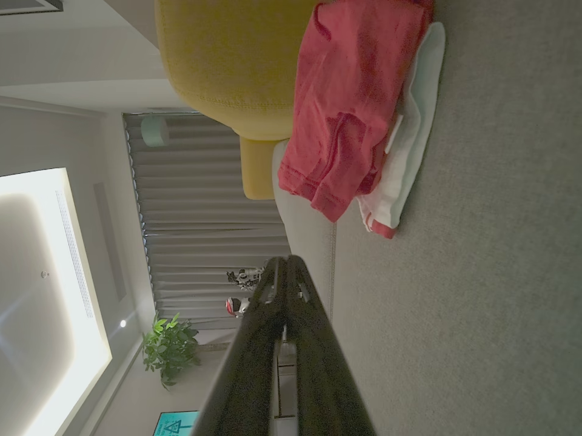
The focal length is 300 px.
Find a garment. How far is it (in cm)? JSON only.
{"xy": [381, 203], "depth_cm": 22.9}
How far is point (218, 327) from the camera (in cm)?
444.1
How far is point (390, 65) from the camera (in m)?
0.175
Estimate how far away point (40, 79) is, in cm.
166.1
